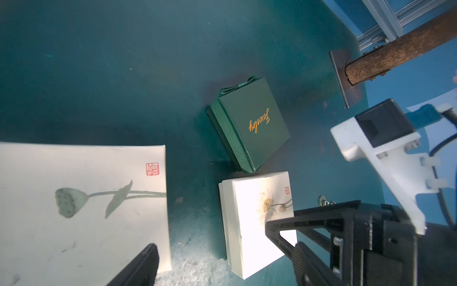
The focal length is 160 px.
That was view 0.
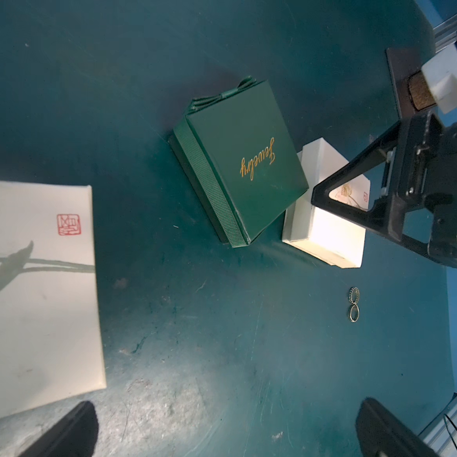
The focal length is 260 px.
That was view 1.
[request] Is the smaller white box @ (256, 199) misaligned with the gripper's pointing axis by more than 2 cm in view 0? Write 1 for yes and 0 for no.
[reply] 1
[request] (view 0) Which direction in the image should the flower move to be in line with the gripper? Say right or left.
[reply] Left
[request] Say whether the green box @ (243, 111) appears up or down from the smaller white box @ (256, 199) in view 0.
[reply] Up
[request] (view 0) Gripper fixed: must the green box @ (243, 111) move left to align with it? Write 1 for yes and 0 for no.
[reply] 1
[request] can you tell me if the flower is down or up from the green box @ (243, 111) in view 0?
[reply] Down
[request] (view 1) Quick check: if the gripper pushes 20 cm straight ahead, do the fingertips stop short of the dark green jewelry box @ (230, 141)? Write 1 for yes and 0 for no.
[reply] 0
